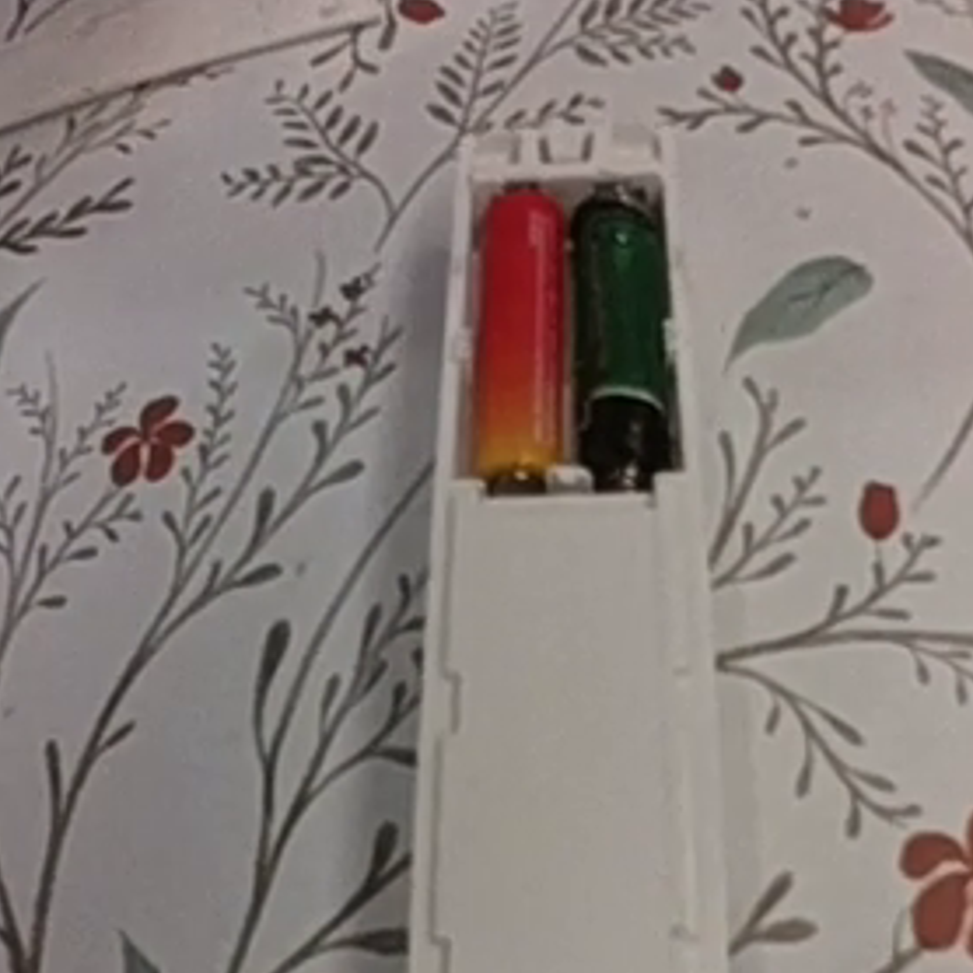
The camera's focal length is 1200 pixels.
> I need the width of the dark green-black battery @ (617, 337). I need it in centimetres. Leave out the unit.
1.0
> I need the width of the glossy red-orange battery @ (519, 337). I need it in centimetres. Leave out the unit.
1.1
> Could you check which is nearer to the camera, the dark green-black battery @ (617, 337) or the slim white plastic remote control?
slim white plastic remote control
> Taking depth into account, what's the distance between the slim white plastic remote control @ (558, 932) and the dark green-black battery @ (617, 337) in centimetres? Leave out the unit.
6.8
